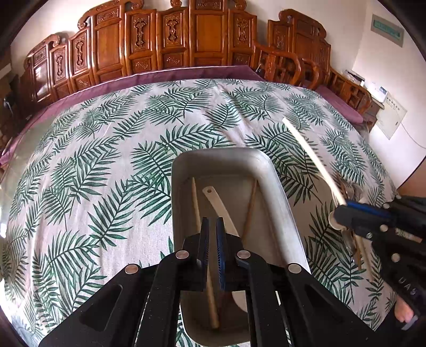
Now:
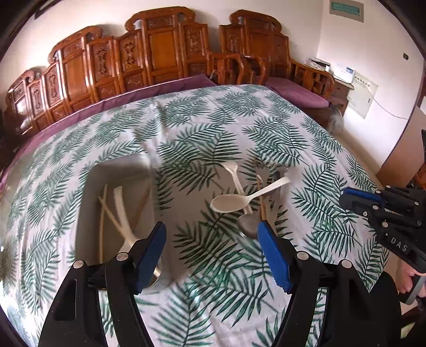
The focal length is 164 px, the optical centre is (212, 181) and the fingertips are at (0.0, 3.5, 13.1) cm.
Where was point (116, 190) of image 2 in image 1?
[211, 192]
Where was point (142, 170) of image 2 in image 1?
[246, 170]
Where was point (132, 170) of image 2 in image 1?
[233, 167]
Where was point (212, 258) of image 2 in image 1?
[320, 273]
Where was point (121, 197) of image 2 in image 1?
[220, 200]
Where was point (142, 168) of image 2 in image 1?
[249, 167]
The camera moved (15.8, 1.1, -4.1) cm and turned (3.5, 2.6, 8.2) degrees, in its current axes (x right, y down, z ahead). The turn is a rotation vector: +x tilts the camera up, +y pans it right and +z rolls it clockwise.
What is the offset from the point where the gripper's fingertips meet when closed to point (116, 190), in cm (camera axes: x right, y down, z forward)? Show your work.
In image 1: (211, 192)
Lens distortion: too large to triangulate
Depth ≈ 24.7 cm
Right of the camera ≈ -16.6 cm
Down from the camera ≈ 1.6 cm
Offset = (right, down, depth) − fingertips = (-16.6, 1.6, 24.7) − (0.0, 3.5, 13.1) = (-16.6, -1.9, 11.6) cm
Would the fingertips close on that exact spot? no
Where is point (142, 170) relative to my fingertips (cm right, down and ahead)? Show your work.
In image 1: (246, 170)
Lens distortion: small
With the camera's turn undone = (246, 170) rotated by (-3.5, -2.6, -8.2) degrees = (237, 176)
Parallax in x = 237 − 142 = 95 px
Pixels from centre = 237 − 212 = 25 px
Depth = (focal length × move right − pixels from centre × move ahead) / parallax = (164 × 15.8 − 25 × (-4.1)) / 95 = (2591.2 − (-102.5)) / 95 = 2693.7 / 95 = 28.4 cm
Right of the camera ≈ -13.1 cm
Down from the camera ≈ -2.0 cm
Offset = (right, down, depth) − fingertips = (-13.1, -2.0, 28.4) − (0.0, 3.5, 13.1) = (-13.1, -5.5, 15.3) cm
Would the fingertips close on that exact spot? no
